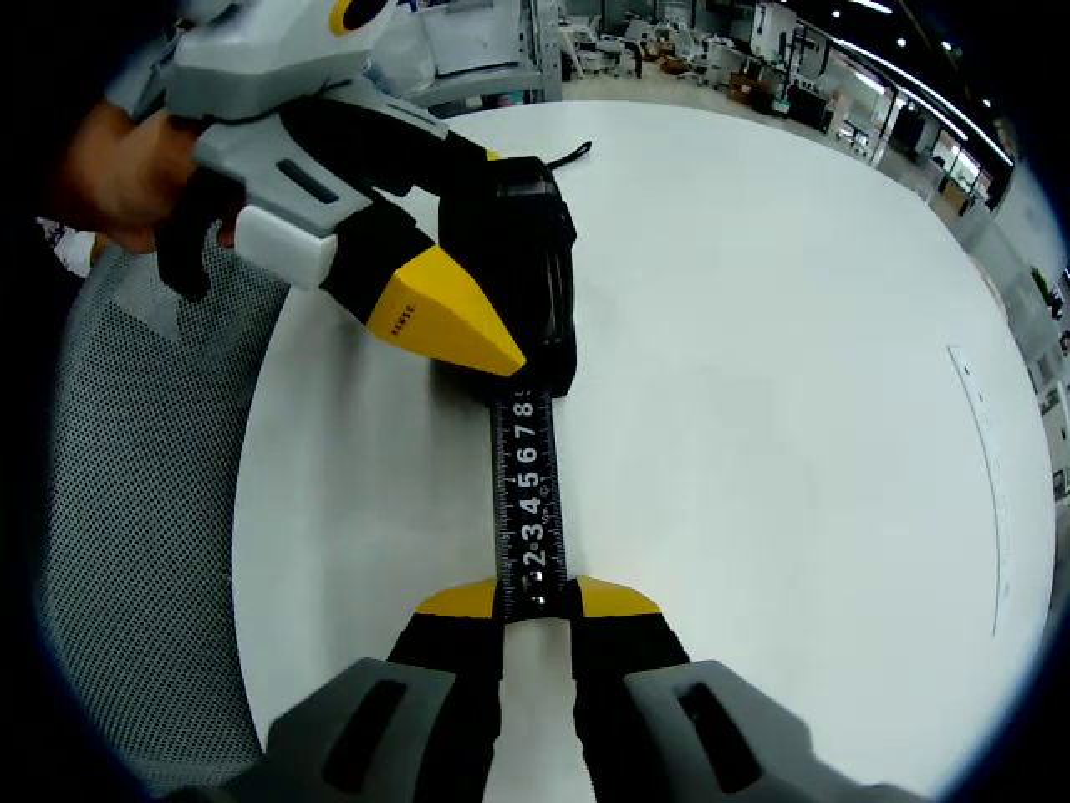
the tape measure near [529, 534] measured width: 2.2 centimeters
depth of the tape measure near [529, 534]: 11.7 centimeters
